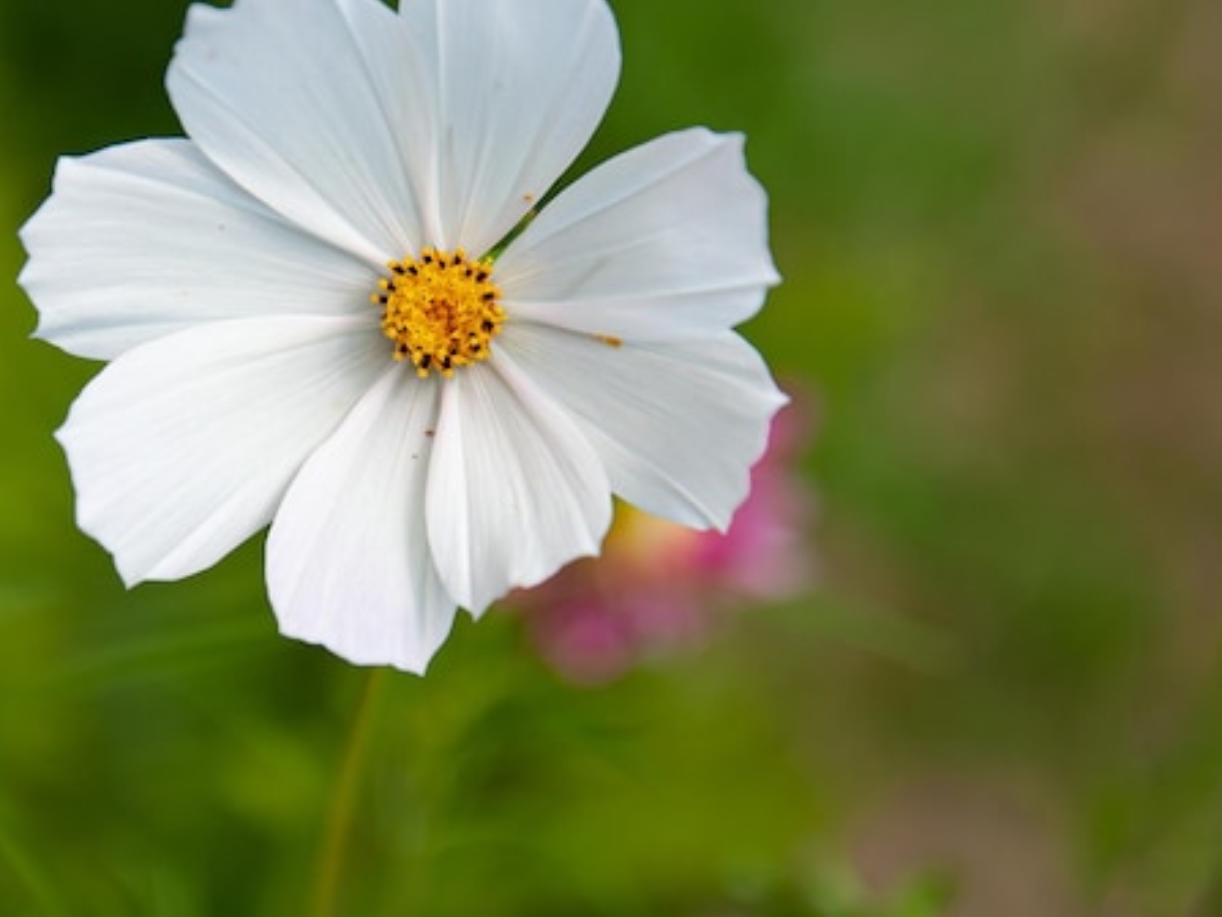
farther target (the blurred pink blossom, the white daisy-like bloom):
the blurred pink blossom
depth to pixel [492, 323]:
10.7in
real distance the white daisy-like bloom at [402, 304] to the blurred pink blossom at [672, 574]:
4.6in
